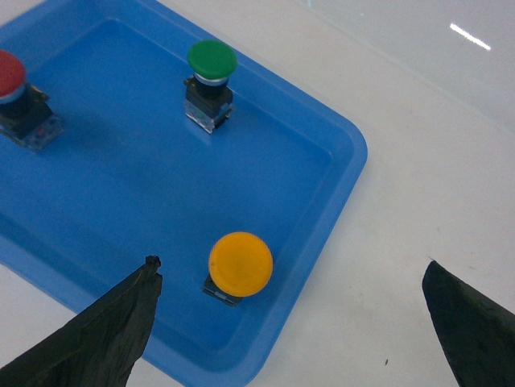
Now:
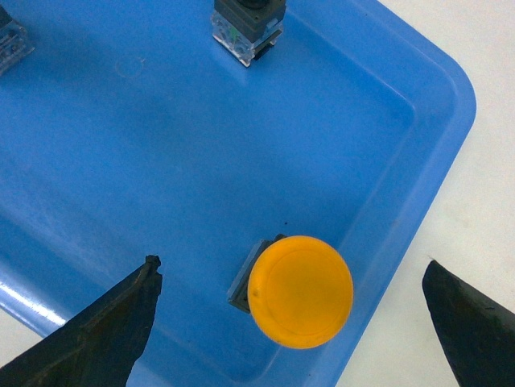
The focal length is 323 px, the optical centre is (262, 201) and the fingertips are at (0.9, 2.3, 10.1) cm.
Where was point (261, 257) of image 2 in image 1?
[215, 244]
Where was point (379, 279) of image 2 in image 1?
[302, 270]
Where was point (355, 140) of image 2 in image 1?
[290, 178]
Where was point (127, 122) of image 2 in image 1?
[127, 175]
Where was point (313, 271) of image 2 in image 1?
[246, 250]
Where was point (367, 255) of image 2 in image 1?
[296, 253]
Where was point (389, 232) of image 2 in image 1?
[309, 237]
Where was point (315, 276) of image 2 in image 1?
[247, 253]
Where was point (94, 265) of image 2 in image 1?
[107, 273]
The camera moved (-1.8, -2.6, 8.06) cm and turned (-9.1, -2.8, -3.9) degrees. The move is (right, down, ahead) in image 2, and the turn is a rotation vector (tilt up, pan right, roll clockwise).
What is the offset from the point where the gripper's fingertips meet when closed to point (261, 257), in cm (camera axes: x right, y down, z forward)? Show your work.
Match in image 1: (215, 244)
Lens distortion: small
Corrected for the turn = (215, 244) rotated by (9.1, 2.8, 3.9) degrees = (230, 190)
Disparity in y = 190 − 257 = -67 px
Pixels from centre = 190 − 201 = -11 px
Depth = (focal length × move down − pixels from centre × move ahead) ÷ disparity = (323 × (-2.6) − (-11) × 8.06) ÷ (-67) = (-839.8 − (-88.66)) ÷ (-67) = -751.14 ÷ (-67) = 11.2 cm
Right of the camera = (x − centre x) × depth ÷ focal length = (261 − 262) × 11.2 ÷ 323 = 0.0 cm
Down from the camera = (y − centre y) × depth ÷ focal length = (257 − 201) × 11.2 ÷ 323 = 1.9 cm
From the fingertips = (right, down, depth) − fingertips = (0.0, 1.9, 11.2) − (0.9, 2.3, 10.1) = (-0.9, -0.4, 1.1) cm
If I closed now, would that point be between the fingertips? maybe
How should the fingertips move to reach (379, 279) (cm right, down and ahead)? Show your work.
Match in image 1: (302, 270)
Lens distortion: small
Corrected for the turn = (302, 270) rotated by (9.1, 2.8, 3.9) degrees = (314, 221)
Disparity in x = 314 − 379 = -65 px
Pixels from centre = 314 − 262 = 52 px
Depth = (focal length × move right − pixels from centre × move ahead) ÷ disparity = (323 × (-1.8) − 52 × 8.06) ÷ (-65) = (-581.4 − 419.12) ÷ (-65) = -1000.52 ÷ (-65) = 15.4 cm
Right of the camera = (x − centre x) × depth ÷ focal length = (379 − 262) × 15.4 ÷ 323 = 5.6 cm
Down from the camera = (y − centre y) × depth ÷ focal length = (279 − 201) × 15.4 ÷ 323 = 3.7 cm
From the fingertips = (right, down, depth) − fingertips = (5.6, 3.7, 15.4) − (0.9, 2.3, 10.1) = (4.7, 1.4, 5.3) cm
If I closed now, would that point be between the fingertips? no
